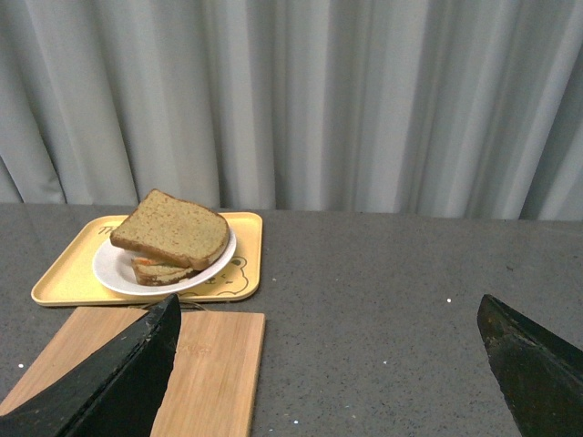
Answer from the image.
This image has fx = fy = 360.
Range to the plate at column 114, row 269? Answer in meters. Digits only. 0.51
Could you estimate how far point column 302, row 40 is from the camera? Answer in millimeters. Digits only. 584
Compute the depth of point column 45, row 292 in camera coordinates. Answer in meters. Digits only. 0.51
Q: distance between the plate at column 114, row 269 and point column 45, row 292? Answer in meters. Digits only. 0.10
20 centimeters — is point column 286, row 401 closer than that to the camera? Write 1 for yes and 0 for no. 0
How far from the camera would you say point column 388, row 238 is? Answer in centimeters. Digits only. 64
